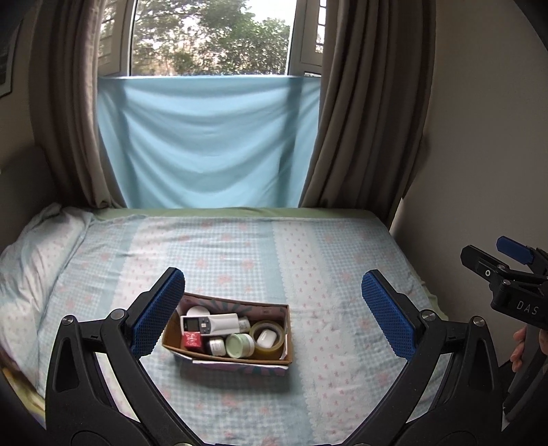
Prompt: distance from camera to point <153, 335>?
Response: about 74 mm

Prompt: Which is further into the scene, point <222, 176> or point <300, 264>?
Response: point <222, 176>

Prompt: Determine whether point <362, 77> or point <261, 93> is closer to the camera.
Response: point <362, 77>

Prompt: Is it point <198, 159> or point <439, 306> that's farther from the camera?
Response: point <198, 159>

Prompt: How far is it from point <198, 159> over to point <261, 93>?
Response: about 474 mm

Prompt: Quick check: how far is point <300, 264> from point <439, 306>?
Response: about 753 mm

